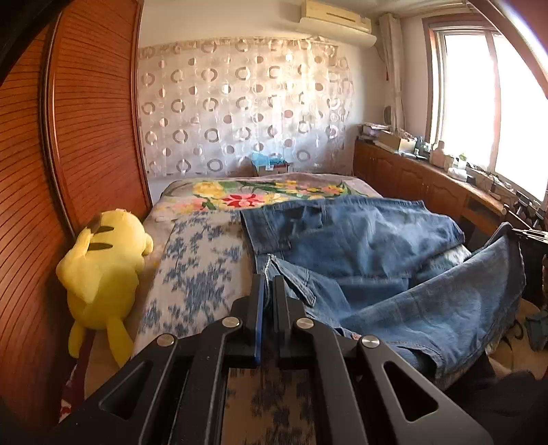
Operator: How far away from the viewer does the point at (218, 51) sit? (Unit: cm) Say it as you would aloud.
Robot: One hundred forty centimetres
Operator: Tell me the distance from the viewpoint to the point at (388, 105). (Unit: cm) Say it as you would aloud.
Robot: One hundred eighty-one centimetres
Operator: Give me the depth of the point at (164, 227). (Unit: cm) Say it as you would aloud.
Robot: Eighty centimetres
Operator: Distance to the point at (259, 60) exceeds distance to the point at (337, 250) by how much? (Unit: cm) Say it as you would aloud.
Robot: One hundred nineteen centimetres
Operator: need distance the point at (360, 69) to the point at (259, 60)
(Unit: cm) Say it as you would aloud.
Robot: One hundred twelve centimetres
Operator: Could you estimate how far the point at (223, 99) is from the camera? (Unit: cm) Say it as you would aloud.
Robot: One hundred sixty-eight centimetres
